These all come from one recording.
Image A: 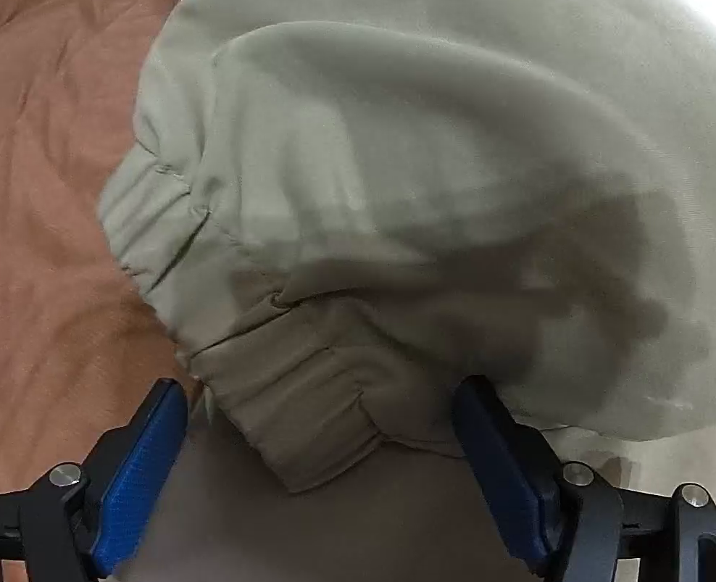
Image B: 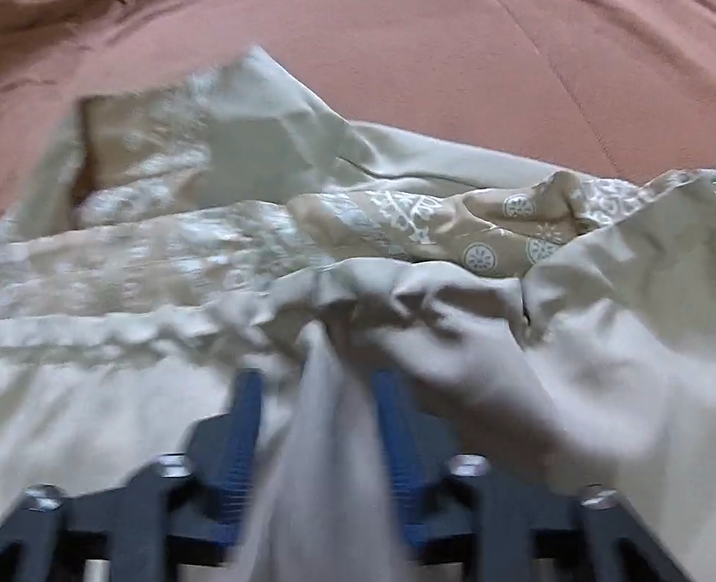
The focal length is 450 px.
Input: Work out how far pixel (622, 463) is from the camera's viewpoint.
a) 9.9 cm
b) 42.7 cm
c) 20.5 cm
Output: a
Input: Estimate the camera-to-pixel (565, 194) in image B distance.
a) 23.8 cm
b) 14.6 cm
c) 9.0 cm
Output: b
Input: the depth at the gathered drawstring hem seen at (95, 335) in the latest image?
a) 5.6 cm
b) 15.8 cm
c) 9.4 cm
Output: b
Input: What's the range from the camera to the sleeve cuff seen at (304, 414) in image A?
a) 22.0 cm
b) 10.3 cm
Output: b
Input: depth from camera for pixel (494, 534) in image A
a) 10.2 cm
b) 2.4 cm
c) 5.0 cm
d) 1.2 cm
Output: a
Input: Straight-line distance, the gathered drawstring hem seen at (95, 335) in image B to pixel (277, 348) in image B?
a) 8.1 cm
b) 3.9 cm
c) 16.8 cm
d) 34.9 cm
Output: a
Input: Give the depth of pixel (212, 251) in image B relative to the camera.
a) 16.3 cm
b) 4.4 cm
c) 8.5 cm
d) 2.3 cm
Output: a
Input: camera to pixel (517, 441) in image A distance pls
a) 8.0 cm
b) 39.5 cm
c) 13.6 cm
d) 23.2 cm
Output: a
